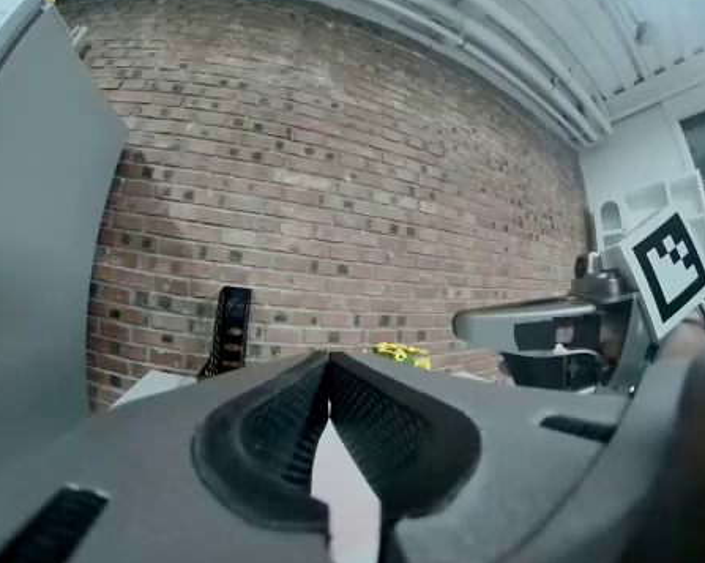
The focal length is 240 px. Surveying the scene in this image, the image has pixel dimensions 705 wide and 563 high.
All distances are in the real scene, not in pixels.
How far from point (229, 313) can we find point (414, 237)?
73.1 cm

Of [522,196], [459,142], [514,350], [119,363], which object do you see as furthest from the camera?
[522,196]

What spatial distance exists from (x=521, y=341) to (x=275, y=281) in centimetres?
69.5

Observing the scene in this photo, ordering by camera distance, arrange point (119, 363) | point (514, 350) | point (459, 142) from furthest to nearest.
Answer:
point (459, 142)
point (119, 363)
point (514, 350)

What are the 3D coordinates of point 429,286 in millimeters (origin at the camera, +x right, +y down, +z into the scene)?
(318, 24, 980)

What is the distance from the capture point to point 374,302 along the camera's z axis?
88.1 cm

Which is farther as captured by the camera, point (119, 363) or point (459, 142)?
point (459, 142)

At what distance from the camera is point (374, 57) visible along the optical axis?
852mm

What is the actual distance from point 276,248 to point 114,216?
553 millimetres

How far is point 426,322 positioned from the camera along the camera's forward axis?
3.219 feet

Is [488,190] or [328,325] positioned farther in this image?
[488,190]

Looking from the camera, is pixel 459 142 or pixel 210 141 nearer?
pixel 210 141

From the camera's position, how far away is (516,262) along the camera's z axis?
1236 millimetres

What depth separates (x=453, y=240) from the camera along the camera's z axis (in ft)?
3.38

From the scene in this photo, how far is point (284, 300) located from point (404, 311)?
1.506 feet

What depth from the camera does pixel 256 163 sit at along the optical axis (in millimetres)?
687

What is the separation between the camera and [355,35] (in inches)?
31.86

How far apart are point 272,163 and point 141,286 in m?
0.59

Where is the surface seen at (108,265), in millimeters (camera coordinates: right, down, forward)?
(-751, -14, 519)

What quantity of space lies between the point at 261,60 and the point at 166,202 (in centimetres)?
68.7

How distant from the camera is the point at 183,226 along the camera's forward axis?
0.61 m

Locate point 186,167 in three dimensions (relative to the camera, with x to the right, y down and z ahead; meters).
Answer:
(-0.533, -0.354, 0.598)

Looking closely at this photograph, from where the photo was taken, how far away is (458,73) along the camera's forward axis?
1.09 metres
